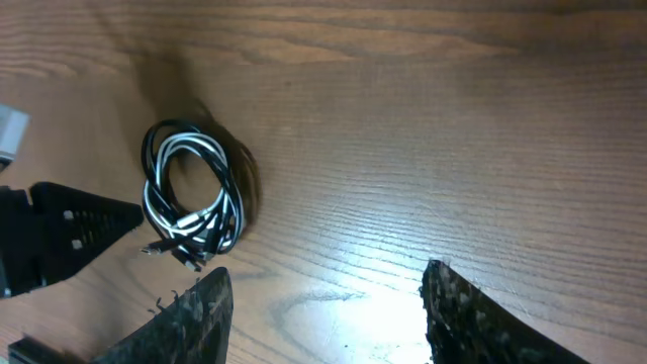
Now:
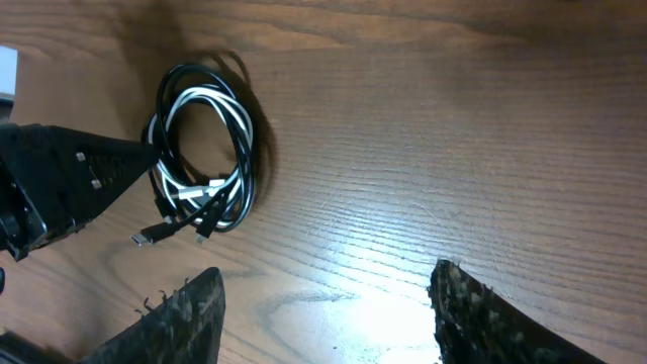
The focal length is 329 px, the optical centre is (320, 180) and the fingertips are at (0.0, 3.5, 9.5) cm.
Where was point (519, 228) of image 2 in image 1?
[520, 225]
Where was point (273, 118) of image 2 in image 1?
[286, 126]
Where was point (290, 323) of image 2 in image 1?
[303, 322]
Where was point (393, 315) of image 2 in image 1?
[402, 313]
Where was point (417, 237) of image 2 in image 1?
[423, 236]
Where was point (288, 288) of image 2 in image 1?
[301, 288]
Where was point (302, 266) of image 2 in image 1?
[314, 266]
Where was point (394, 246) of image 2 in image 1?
[402, 245]
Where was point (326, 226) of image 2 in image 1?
[336, 228]
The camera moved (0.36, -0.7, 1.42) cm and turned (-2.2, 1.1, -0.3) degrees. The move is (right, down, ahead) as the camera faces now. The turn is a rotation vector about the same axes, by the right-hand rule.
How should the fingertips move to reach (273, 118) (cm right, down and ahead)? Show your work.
Match in image 1: (286, 126)
Lens distortion: small
Corrected for the turn = (286, 126) rotated by (2.2, -1.1, 0.3) degrees = (280, 113)
Parallax in x = 280 - 273 = 7 px, too small to triangulate
Depth by eye ≈ 25.3 cm
Right of the camera = (x - centre x) · depth / focal length = (273 - 320) · 25.3 / 329 = -3.6 cm
Down from the camera = (y - centre y) · depth / focal length = (118 - 180) · 25.3 / 329 = -4.8 cm
Offset = (right, down, depth) - fingertips = (-3.6, -4.8, 25.3) - (0.0, 3.5, 9.5) = (-3.6, -8.3, 15.8) cm
Would the fingertips close on that exact spot? no
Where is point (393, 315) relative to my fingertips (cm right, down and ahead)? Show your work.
Match in image 1: (402, 313)
Lens distortion: small
Corrected for the turn = (402, 313) rotated by (2.2, -1.1, 0.3) degrees = (394, 298)
Parallax in y = 298 - 315 = -17 px
Pixels from centre = 298 - 180 = 118 px
Depth = (focal length · move down - pixels from centre · move ahead) / parallax = (329 · (-0.7) - 118 · 1.42) / (-17) = (-230.3 - 167.56) / (-17) = -397.86 / (-17) = 23.4 cm
Right of the camera = (x - centre x) · depth / focal length = (393 - 320) · 23.4 / 329 = 5.2 cm
Down from the camera = (y - centre y) · depth / focal length = (315 - 180) · 23.4 / 329 = 9.6 cm
Offset = (right, down, depth) - fingertips = (5.2, 9.6, 23.4) - (0.0, 3.5, 9.5) = (5.2, 6.1, 13.9) cm
Would the fingertips close on that exact spot? no
